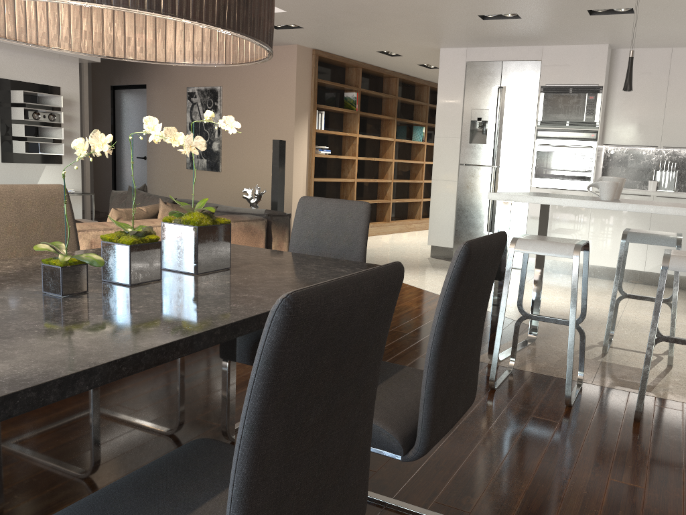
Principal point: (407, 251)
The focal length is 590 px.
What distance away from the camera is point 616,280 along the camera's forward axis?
370 cm

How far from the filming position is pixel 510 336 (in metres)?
4.08

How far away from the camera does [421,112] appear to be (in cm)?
993

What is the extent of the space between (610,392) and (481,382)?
2.25ft

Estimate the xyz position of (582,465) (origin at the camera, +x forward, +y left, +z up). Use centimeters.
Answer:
(233, -69, -85)

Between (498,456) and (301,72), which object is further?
(301,72)

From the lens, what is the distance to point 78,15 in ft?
4.32

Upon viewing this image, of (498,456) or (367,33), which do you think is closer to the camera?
(498,456)

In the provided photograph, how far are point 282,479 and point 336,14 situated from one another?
5.46 metres

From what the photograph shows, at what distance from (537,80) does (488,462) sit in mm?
5163

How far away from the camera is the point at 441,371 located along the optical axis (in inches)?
57.4

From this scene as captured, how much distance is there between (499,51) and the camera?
667cm

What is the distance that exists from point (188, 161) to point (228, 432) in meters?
7.29

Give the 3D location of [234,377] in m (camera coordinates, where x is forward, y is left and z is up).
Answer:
(2.07, 0.61, -0.44)

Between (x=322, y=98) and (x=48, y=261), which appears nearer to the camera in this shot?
(x=48, y=261)

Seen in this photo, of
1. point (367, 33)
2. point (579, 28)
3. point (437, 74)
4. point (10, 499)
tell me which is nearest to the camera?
point (10, 499)

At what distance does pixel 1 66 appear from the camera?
636 centimetres

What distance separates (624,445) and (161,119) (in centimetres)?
842

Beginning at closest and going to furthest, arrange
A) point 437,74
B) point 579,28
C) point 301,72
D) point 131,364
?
point 131,364, point 579,28, point 301,72, point 437,74

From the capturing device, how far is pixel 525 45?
6.54 meters

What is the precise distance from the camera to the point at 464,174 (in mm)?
7017

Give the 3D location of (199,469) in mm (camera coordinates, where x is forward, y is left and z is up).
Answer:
(1216, 429, -448)

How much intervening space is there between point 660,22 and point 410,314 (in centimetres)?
341
